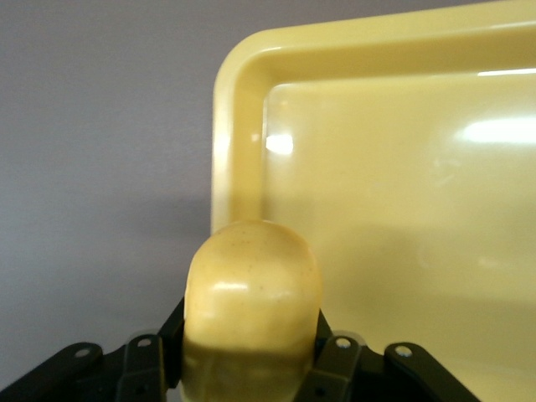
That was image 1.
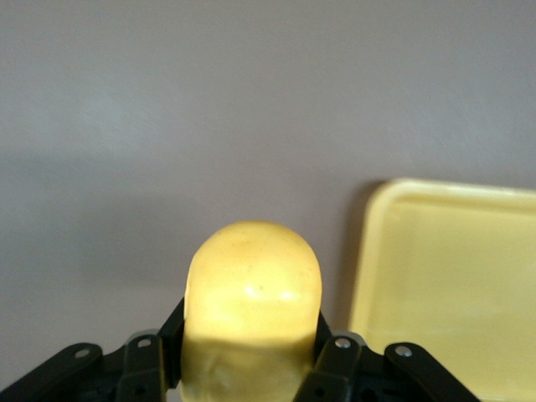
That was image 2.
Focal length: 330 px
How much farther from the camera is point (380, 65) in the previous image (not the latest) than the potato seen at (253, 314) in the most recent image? 8.2 cm
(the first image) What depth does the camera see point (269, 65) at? 21.7 cm
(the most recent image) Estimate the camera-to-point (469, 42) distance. 30.4 cm
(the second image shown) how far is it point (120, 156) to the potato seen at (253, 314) 26.8 cm
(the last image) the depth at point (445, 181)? 32.2 cm
